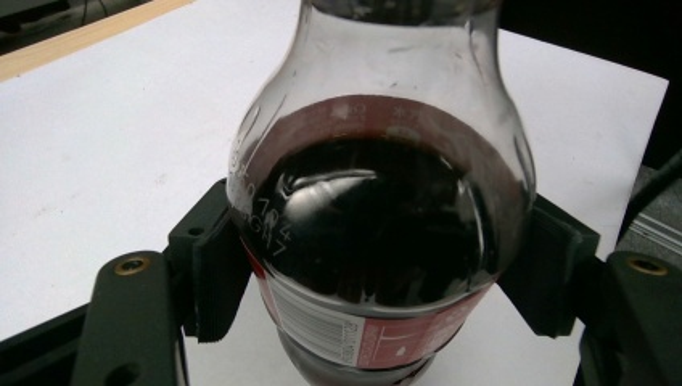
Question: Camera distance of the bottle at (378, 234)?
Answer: It's about 6.3 centimetres away.

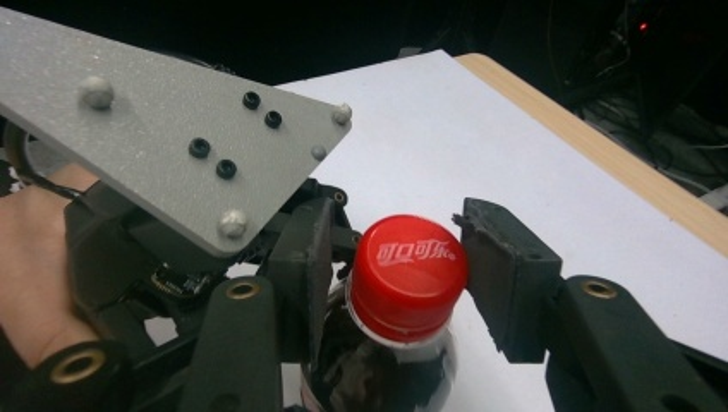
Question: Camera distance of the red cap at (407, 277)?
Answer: It's about 9.9 centimetres away.

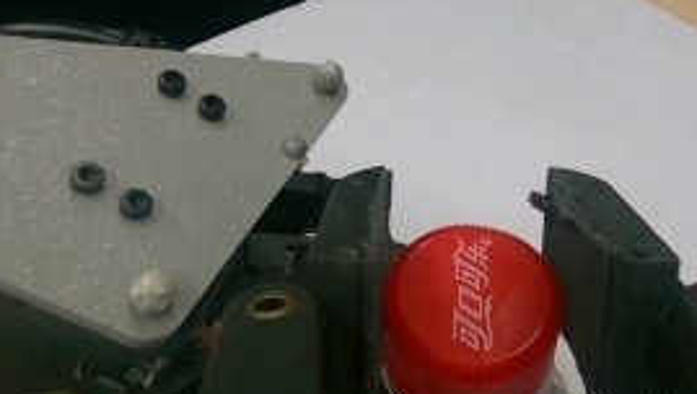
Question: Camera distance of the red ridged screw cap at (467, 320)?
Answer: It's about 8.4 centimetres away.

